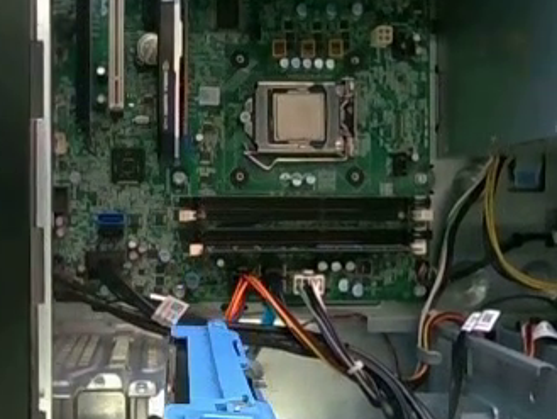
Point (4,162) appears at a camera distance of 10 inches.
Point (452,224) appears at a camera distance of 18 inches.
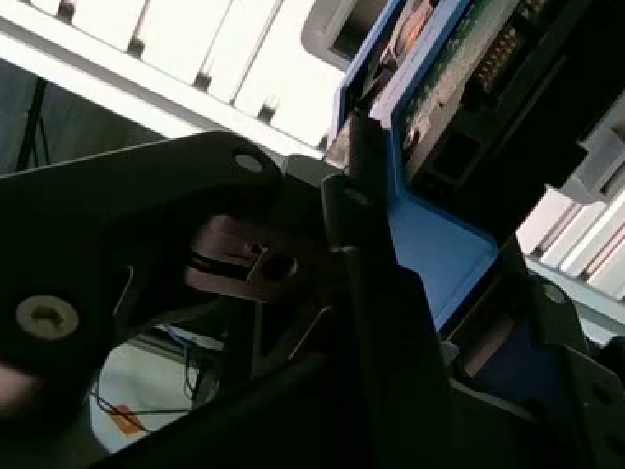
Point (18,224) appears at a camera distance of 3 inches.
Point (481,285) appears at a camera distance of 5 inches.
